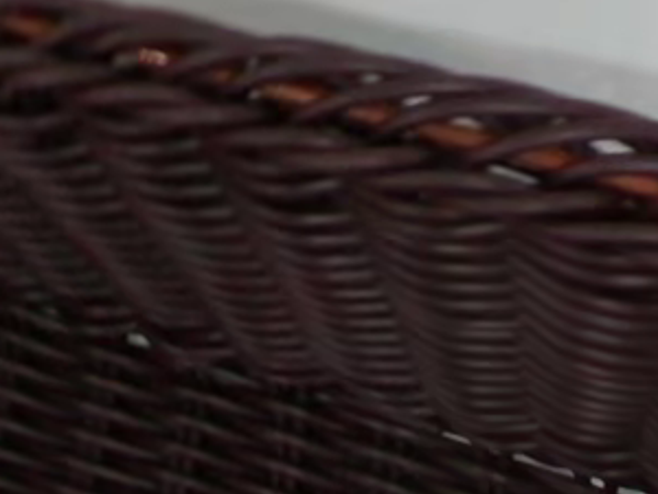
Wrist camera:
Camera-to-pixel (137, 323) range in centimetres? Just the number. 29.3
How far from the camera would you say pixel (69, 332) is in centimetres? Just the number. 30.1
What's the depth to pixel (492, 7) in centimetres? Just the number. 30.4
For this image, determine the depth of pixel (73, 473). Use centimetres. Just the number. 29.4
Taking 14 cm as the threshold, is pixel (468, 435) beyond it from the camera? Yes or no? Yes
